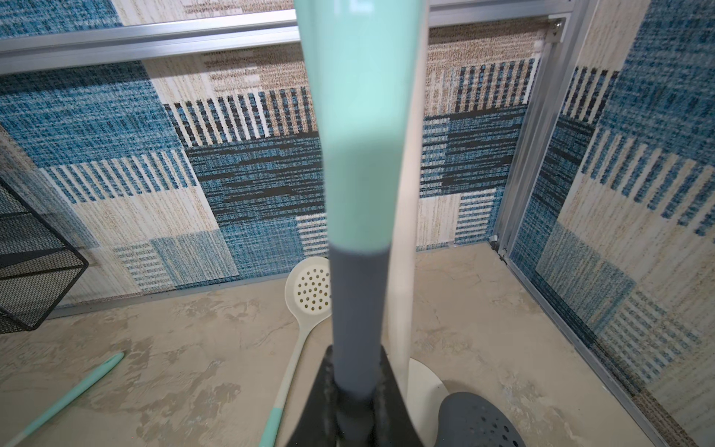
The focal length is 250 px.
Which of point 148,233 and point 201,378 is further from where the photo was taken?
point 148,233

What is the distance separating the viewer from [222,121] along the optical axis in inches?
14.78

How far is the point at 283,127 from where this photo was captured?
389mm

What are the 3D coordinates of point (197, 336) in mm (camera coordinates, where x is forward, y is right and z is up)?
(418, -260, -179)

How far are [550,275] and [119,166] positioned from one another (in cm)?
73.9

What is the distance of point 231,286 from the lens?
0.505 m

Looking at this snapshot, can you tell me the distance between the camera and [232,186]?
0.431 meters

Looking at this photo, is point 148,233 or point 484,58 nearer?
point 484,58

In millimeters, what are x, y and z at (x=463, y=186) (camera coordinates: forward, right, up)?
(481, 211, 62)

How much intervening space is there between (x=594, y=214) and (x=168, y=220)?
67.9 centimetres

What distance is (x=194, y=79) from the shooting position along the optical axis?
0.341 metres

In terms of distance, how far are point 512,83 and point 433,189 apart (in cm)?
19.3

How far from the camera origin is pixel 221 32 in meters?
0.293

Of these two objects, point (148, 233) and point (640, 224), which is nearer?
point (640, 224)

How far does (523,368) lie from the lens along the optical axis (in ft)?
1.109

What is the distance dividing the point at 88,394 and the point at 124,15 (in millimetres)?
476

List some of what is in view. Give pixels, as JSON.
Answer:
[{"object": "skimmer", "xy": [358, 194]}]

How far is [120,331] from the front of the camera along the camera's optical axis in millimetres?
438
